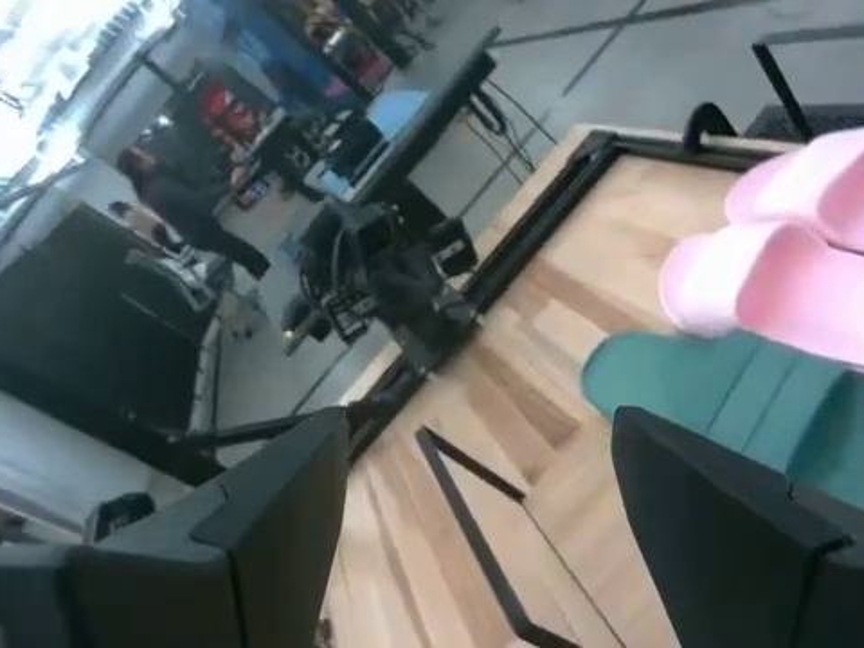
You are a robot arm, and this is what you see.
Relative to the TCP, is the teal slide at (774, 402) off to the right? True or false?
true

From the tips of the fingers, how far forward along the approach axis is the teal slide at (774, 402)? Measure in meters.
Something like 0.226 m.

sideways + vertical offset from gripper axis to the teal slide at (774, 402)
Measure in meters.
Move 0.205 m to the right and 0.115 m down.

